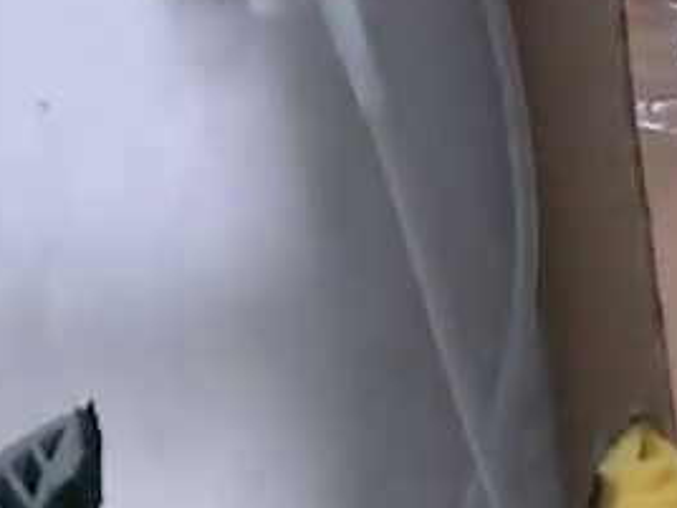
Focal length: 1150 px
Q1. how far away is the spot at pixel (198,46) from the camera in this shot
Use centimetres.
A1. 15.1 cm

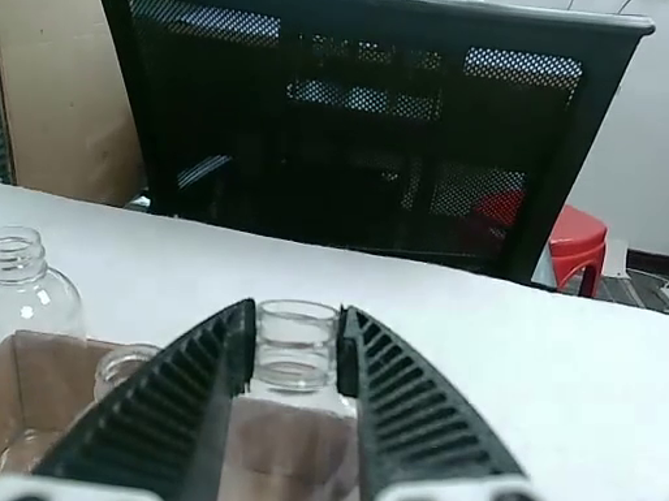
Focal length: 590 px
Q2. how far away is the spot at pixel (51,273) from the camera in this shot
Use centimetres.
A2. 21.1 cm

